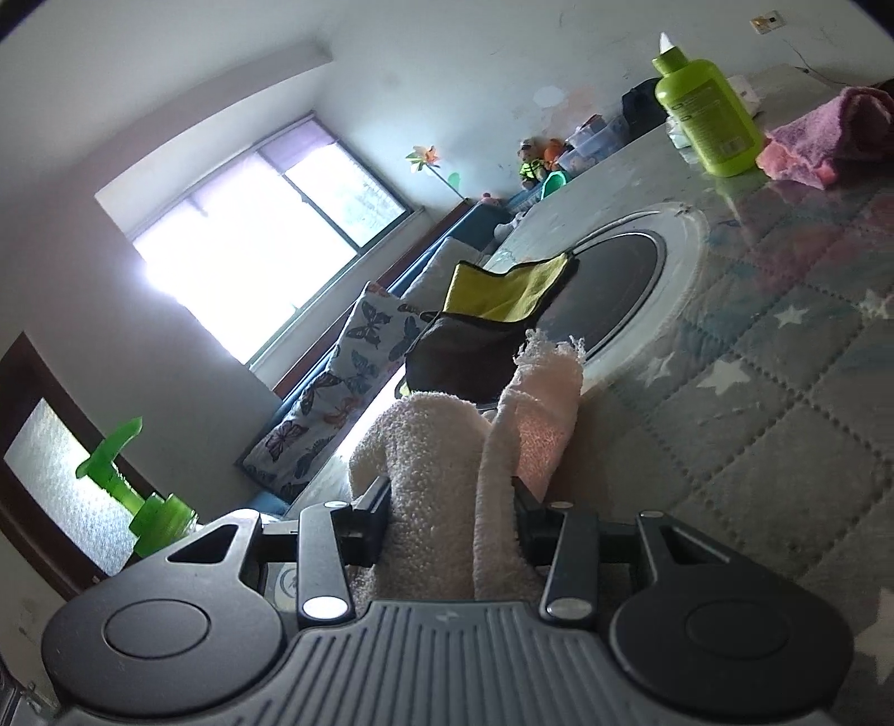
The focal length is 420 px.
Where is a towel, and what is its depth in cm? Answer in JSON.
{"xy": [451, 545], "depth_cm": 10.0}
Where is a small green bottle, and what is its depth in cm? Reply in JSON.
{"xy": [693, 91], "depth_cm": 22.5}
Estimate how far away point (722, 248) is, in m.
0.215
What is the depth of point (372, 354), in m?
2.001
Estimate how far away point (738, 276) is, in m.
0.184
